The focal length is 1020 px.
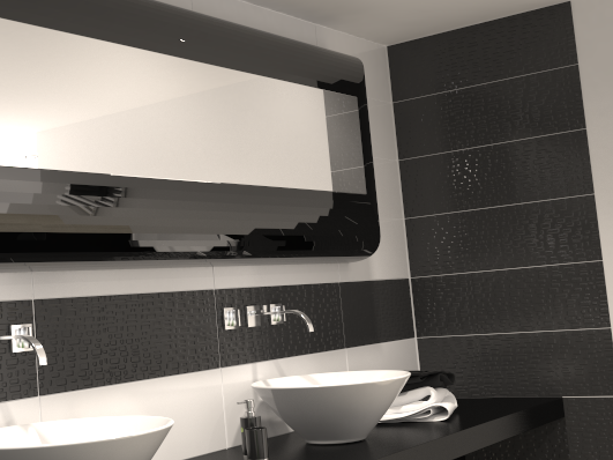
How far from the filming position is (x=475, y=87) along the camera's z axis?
473 cm

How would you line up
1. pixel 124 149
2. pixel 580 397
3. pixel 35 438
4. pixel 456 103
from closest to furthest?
pixel 35 438 → pixel 124 149 → pixel 580 397 → pixel 456 103

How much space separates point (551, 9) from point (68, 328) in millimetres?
2648

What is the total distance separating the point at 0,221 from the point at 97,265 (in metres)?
0.52

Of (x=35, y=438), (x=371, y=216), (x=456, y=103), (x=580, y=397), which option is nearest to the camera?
(x=35, y=438)

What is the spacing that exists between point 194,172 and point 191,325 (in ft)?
1.95

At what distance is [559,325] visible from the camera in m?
4.52

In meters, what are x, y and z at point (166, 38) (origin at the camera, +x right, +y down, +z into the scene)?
(-0.44, -0.60, 3.17)

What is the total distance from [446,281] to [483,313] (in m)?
0.23

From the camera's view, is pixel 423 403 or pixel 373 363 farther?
pixel 373 363

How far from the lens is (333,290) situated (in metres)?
4.32

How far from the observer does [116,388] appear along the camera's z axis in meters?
3.17

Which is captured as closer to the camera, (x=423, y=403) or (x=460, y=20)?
(x=423, y=403)

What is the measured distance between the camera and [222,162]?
131 inches

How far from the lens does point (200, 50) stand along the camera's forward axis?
3310 mm

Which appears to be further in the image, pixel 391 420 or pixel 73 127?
pixel 391 420

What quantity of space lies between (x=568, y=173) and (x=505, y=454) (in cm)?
126

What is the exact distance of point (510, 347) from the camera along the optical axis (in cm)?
463

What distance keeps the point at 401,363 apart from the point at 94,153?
7.59 ft

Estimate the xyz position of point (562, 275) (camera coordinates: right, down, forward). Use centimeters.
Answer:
(109, 19, 451)

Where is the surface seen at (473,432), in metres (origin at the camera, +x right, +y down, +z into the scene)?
(0.59, 0.72, 3.74)

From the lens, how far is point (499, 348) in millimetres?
4661

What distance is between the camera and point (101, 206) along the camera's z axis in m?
2.85
